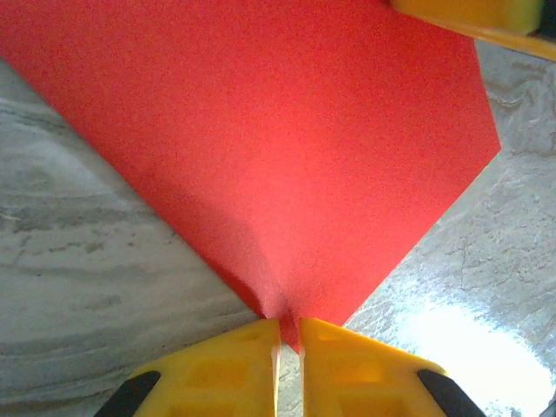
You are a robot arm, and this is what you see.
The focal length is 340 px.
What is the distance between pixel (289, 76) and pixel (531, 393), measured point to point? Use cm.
25.7 centimetres
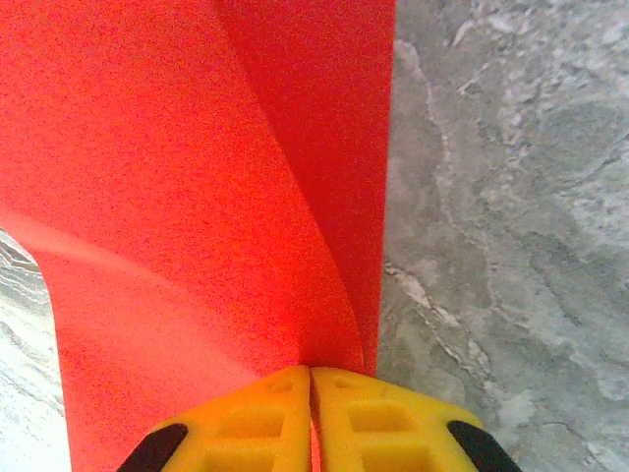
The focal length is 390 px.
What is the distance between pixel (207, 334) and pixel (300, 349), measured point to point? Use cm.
2.4 centimetres
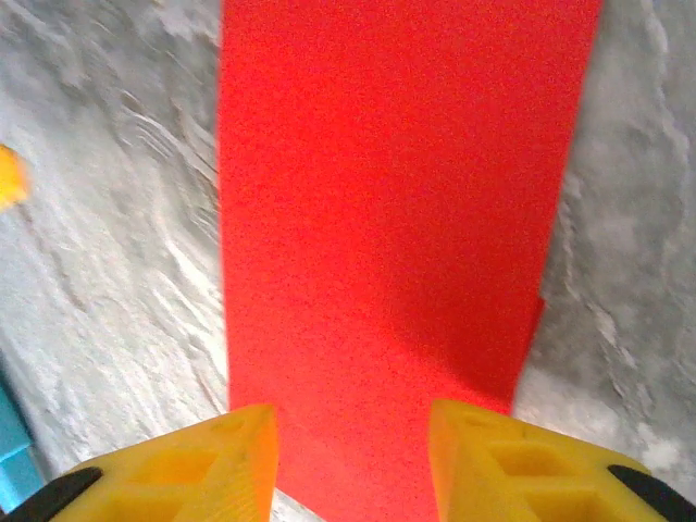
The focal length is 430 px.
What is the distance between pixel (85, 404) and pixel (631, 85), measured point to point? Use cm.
27.0 centimetres
